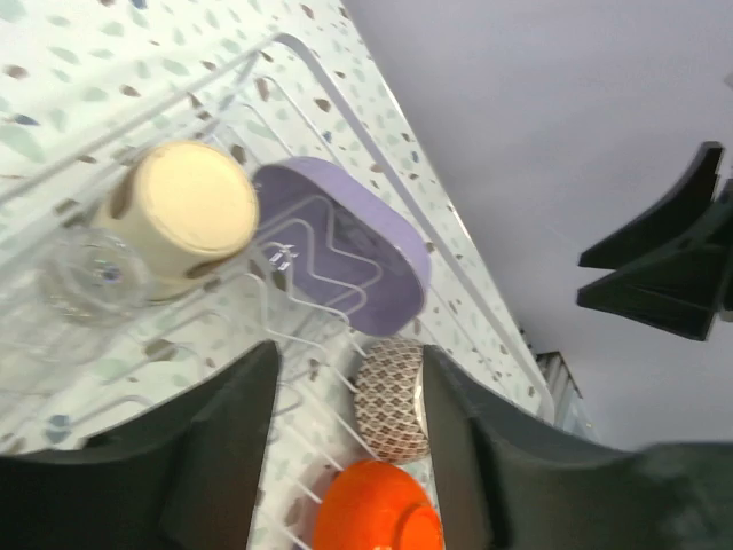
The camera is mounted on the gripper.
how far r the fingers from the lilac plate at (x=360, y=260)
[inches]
7.7
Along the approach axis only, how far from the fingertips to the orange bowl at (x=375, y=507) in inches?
0.4
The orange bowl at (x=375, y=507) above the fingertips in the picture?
no
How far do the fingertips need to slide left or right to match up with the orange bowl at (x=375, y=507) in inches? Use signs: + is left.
-0.4
